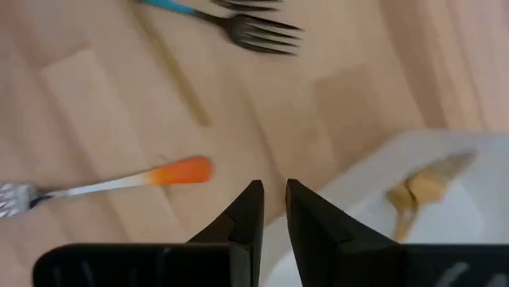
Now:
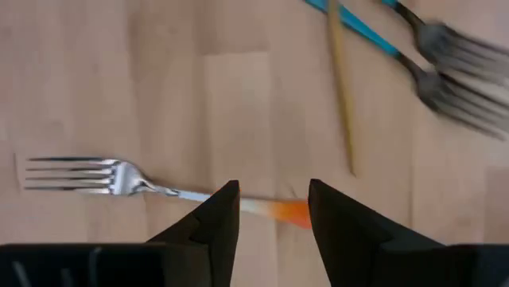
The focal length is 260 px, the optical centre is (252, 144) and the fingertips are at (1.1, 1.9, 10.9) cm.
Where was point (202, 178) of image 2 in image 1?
[87, 173]
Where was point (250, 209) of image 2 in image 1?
[134, 183]
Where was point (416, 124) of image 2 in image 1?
[239, 65]
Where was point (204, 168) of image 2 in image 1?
[84, 165]
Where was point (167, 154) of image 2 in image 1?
[49, 164]
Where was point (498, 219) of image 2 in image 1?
[333, 118]
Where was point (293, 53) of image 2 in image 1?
[112, 40]
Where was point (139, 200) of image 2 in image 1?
[43, 209]
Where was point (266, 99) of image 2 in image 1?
[108, 88]
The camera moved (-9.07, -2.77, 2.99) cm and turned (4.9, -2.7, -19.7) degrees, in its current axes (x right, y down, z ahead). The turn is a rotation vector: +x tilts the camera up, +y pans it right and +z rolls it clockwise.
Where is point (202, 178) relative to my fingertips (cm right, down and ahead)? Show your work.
Match in image 1: (87, 173)
Lens distortion: small
With the camera's turn undone = (87, 173) rotated by (-4.9, 2.7, 19.7) degrees = (99, 140)
Shift in x = 99 - 202 = -103 px
Pixels from centre = 99 - 252 = -153 px
Depth = (focal length * move right - pixels from centre * move ahead) / shift = (260 * (-9.07) - (-153) * 2.99) / (-103) = (-2358.2 - (-457.47)) / (-103) = -1900.73 / (-103) = 18.5 cm
Right of the camera = (x - centre x) * depth / focal length = (202 - 252) * 18.5 / 260 = -3.6 cm
Down from the camera = (y - centre y) * depth / focal length = (178 - 144) * 18.5 / 260 = 2.4 cm
Offset = (right, down, depth) - fingertips = (-3.6, 2.4, 18.5) - (1.1, 1.9, 10.9) = (-4.7, 0.5, 7.6) cm
Between the fingers? no
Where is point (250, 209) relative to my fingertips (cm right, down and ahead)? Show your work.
Match in image 1: (134, 183)
Lens distortion: small
With the camera's turn undone = (134, 183) rotated by (-4.9, 2.7, 19.7) degrees = (137, 165)
Shift in x = 137 - 250 = -113 px
Pixels from centre = 137 - 252 = -115 px
Depth = (focal length * move right - pixels from centre * move ahead) / shift = (260 * (-9.07) - (-115) * 2.99) / (-113) = (-2358.2 - (-343.85)) / (-113) = -2014.35 / (-113) = 17.8 cm
Right of the camera = (x - centre x) * depth / focal length = (250 - 252) * 17.8 / 260 = -0.1 cm
Down from the camera = (y - centre y) * depth / focal length = (209 - 144) * 17.8 / 260 = 4.5 cm
Offset = (right, down, depth) - fingertips = (-0.1, 4.5, 17.8) - (1.1, 1.9, 10.9) = (-1.2, 2.6, 6.9) cm
Between the fingers? no
